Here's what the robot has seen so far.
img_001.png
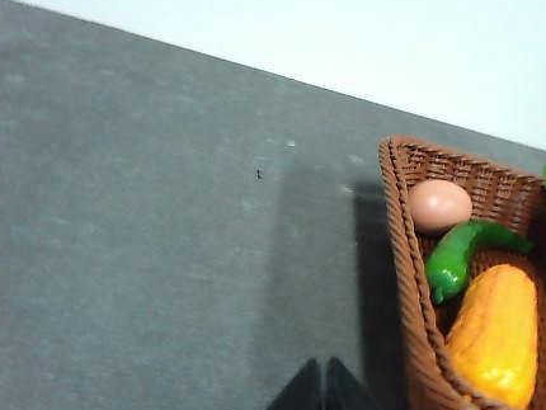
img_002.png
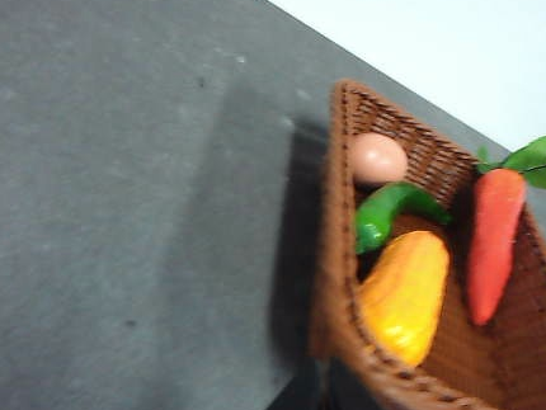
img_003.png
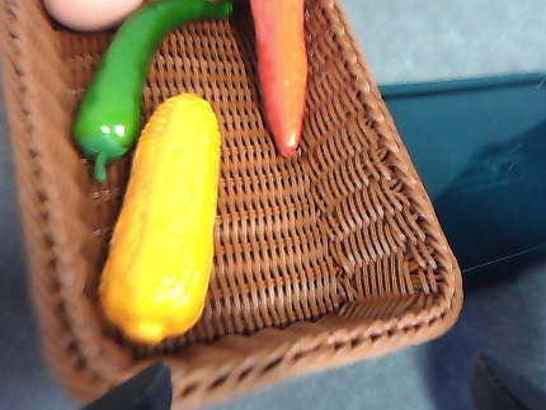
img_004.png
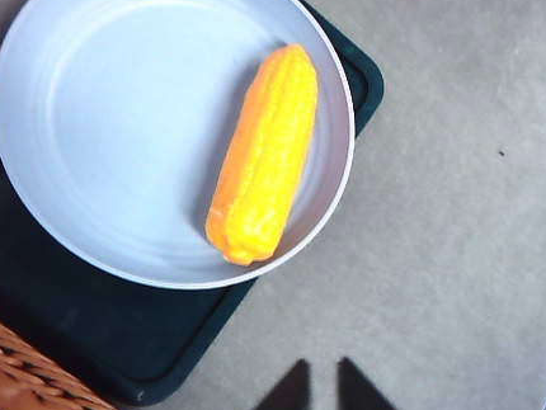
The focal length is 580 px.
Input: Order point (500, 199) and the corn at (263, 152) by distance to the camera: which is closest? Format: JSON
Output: {"answer": "corn at (263, 152)"}
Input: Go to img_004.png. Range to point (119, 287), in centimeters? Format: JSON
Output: {"answer_cm": 33.7}
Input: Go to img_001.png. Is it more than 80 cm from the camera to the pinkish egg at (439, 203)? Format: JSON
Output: {"answer": false}
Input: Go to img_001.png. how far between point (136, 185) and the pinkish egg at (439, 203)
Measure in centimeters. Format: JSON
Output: {"answer_cm": 22.0}
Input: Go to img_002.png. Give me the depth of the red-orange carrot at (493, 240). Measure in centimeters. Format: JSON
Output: {"answer_cm": 41.7}
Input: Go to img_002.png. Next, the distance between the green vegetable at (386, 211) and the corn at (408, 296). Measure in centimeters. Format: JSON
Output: {"answer_cm": 10.1}
